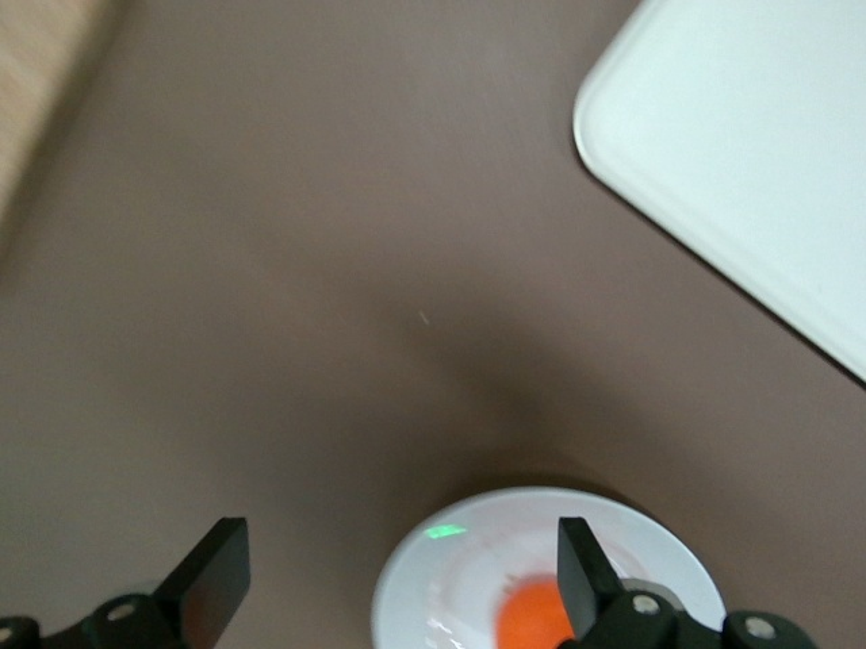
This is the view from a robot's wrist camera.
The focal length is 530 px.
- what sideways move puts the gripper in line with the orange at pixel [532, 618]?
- right 77 mm
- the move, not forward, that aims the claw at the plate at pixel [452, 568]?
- right 21 mm and down 120 mm
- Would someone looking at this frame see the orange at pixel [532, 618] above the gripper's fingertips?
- no
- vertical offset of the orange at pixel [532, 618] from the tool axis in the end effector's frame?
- down 157 mm
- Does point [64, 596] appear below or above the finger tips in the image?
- below
